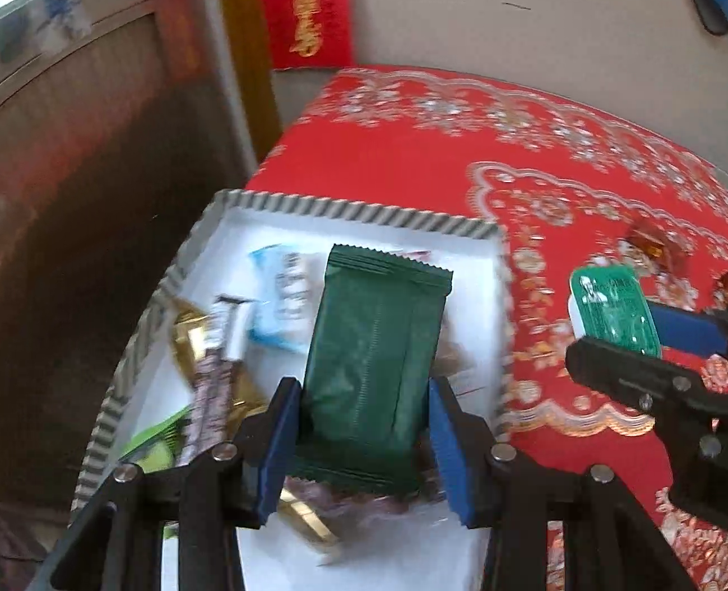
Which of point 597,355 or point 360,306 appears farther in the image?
point 360,306

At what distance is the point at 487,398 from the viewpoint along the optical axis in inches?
7.44

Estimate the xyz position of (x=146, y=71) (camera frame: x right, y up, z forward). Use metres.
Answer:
(-0.307, 0.317, 0.337)

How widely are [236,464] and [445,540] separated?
143 millimetres

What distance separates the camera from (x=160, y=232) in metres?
0.474

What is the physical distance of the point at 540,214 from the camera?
29.5 cm

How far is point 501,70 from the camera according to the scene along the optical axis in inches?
19.43

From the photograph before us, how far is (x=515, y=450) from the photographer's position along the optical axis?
7.6 centimetres

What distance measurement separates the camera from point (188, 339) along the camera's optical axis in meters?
0.189

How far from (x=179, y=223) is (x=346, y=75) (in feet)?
1.248

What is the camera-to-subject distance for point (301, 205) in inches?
10.00

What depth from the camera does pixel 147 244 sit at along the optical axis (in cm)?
44.8

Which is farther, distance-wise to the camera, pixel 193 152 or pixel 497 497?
pixel 193 152

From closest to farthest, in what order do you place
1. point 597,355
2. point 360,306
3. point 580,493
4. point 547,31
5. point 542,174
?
point 580,493 < point 597,355 < point 360,306 < point 542,174 < point 547,31

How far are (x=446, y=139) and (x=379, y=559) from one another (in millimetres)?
405

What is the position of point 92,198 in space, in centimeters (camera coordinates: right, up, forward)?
(-34.2, 12.3, 32.0)

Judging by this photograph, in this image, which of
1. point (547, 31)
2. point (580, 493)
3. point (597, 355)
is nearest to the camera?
point (580, 493)

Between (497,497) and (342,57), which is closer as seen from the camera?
(497,497)

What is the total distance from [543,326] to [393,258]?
0.151 m

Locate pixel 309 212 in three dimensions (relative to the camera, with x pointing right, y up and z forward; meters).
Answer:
(-0.042, 0.064, 0.257)

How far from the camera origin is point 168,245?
0.501 metres

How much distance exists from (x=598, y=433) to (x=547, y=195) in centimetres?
23.9

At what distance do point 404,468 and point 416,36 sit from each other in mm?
645
